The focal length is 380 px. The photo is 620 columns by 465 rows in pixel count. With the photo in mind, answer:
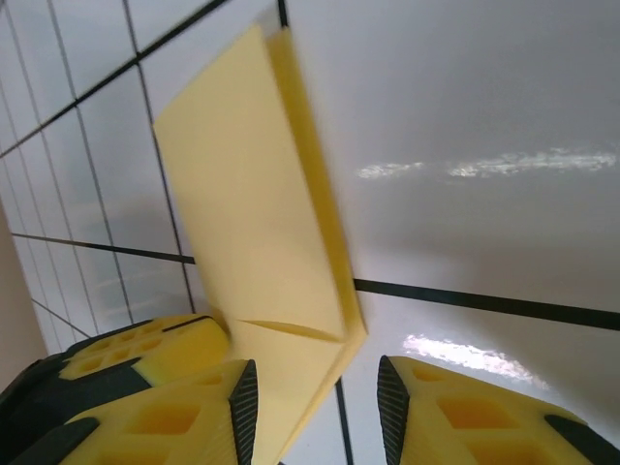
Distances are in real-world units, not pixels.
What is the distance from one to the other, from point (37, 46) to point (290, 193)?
26.9 cm

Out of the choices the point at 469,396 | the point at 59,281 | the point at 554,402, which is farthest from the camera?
the point at 59,281

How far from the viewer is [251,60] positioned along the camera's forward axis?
4.97 inches

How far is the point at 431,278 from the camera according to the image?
104 mm

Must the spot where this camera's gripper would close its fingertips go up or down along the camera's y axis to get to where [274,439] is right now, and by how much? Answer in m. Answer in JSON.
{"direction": "down", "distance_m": 0.059}

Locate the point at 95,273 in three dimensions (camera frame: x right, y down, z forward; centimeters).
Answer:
(-17.8, 3.1, 31.5)

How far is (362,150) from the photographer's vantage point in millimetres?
109

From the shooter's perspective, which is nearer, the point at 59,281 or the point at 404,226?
the point at 404,226

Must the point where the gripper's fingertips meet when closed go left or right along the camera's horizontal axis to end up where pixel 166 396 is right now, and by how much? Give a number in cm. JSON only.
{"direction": "left", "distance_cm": 2.9}

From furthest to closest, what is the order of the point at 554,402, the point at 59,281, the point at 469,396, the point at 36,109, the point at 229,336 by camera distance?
the point at 59,281, the point at 36,109, the point at 229,336, the point at 554,402, the point at 469,396

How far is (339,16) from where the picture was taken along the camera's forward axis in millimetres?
103

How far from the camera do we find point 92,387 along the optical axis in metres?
0.14

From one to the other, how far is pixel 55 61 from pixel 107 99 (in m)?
0.08

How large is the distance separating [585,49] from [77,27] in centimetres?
25.5

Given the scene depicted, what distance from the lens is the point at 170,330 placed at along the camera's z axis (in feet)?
0.56

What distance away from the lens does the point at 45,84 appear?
0.936 ft

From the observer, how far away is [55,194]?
34.0cm

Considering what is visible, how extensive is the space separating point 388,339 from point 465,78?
0.08 metres

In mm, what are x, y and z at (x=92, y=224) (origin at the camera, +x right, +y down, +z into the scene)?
(-165, -9, 289)

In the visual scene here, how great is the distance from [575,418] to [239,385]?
0.06 metres

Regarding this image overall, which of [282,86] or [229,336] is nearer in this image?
[282,86]

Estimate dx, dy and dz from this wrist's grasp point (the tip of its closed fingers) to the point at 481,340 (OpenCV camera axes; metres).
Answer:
(0.042, -0.008, 0.005)

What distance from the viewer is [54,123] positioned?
0.959 feet

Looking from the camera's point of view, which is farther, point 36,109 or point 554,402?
point 36,109

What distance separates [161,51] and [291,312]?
12.6 centimetres

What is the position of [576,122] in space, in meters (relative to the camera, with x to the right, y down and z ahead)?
(0.052, -0.022, 0.074)

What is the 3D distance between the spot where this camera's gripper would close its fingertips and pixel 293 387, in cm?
6.8
